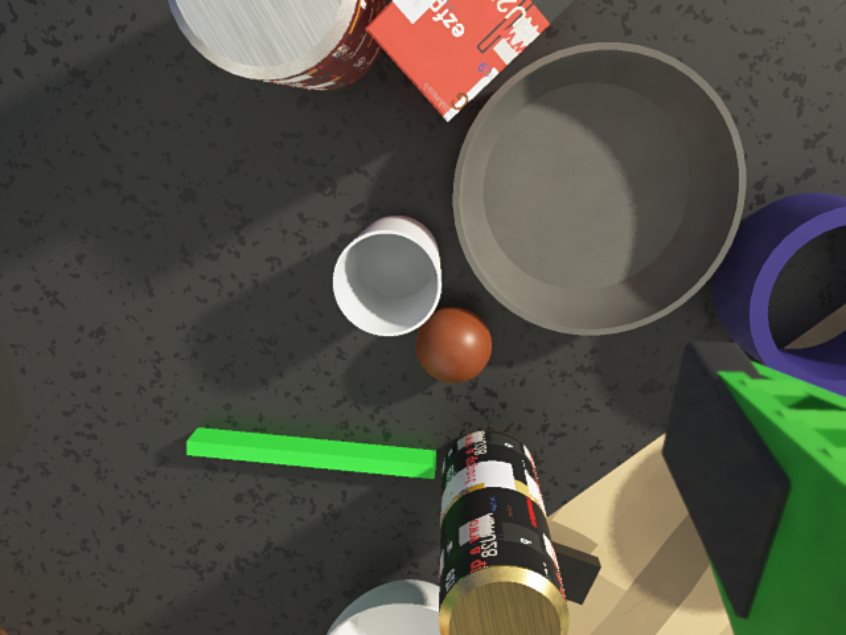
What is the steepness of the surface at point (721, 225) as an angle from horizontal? 80 degrees
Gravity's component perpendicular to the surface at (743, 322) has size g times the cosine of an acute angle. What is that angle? 90 degrees
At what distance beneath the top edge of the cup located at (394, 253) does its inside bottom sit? 2.3 inches
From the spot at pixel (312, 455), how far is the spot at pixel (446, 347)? 4.1 inches
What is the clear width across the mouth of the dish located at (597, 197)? 5.1 inches
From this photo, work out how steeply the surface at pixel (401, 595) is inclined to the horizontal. 79 degrees
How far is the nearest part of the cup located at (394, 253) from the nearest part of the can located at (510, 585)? 3.3 inches
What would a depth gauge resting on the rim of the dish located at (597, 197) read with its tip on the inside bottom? 1.2 inches
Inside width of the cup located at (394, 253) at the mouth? 1.8 inches
